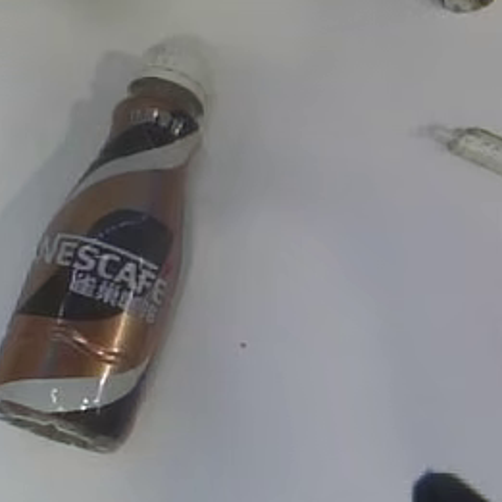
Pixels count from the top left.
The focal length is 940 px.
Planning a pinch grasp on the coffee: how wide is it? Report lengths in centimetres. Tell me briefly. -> Approximately 5.5 cm.
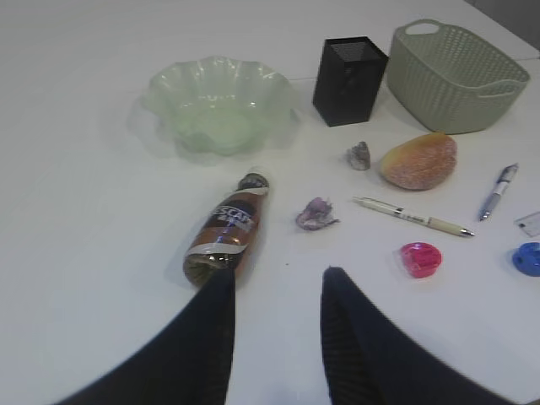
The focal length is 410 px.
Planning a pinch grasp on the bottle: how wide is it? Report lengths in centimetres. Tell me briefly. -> Approximately 5.1 cm.
